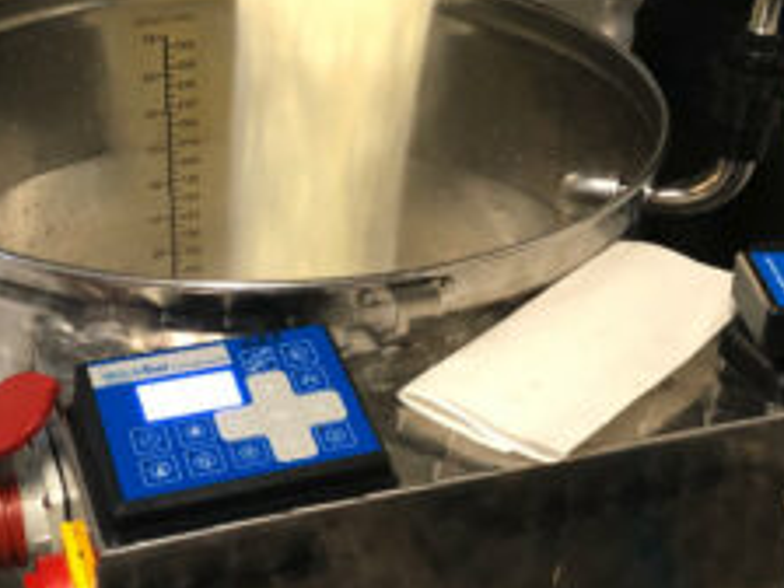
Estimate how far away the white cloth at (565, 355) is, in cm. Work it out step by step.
Endpoints: (445, 450), (716, 268)
True span ≈ 18.2 cm
Span in the image = √((716 - 445)² + (450 - 268)²) = 326 px
Focal length ≈ 1460 px
Depth = focal length · true span / span in the image = 1460 · 18.2 / 326 = 81.5 cm
